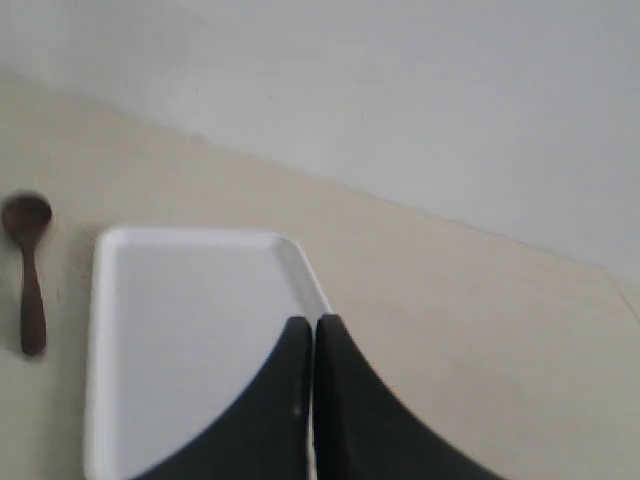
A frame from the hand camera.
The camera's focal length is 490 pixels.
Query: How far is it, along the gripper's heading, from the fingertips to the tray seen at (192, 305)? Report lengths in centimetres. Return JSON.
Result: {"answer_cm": 27.1}
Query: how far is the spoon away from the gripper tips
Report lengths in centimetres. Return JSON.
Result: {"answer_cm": 42.0}
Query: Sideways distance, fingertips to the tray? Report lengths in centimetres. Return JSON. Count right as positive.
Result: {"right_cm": -10.4}
